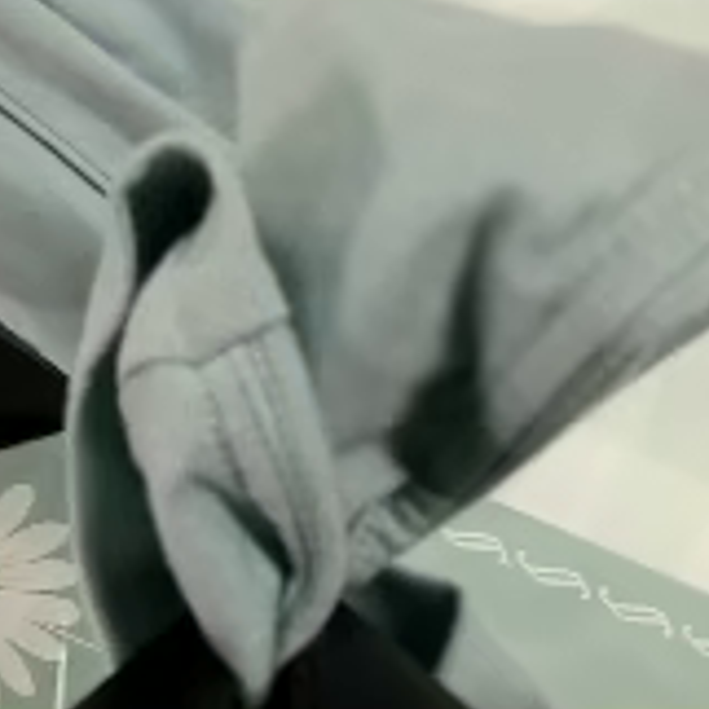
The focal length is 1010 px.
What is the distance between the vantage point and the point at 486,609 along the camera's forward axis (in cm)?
41.1

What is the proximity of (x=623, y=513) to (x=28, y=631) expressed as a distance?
255mm

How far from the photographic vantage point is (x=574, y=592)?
16.03 inches

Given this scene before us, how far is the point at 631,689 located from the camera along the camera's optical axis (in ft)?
1.35

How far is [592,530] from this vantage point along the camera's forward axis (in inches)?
15.84

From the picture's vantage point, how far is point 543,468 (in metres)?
0.40

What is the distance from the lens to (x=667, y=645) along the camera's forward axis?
40.8cm

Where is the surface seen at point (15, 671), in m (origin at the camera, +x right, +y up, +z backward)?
(-0.151, -0.141, -0.433)

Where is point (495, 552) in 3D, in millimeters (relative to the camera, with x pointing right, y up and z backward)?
(56, -79, -407)

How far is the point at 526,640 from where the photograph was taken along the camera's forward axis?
0.41 metres

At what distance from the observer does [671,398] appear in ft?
1.28

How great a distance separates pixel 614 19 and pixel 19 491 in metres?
0.29

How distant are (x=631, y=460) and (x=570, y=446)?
0.077 feet

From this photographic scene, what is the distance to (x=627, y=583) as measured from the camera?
1.329ft

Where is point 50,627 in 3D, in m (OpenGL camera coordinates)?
(-0.133, -0.120, -0.427)

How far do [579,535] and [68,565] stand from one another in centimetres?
21.2

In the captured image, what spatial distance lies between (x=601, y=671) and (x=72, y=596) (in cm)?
22.2

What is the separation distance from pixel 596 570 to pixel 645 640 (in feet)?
0.12
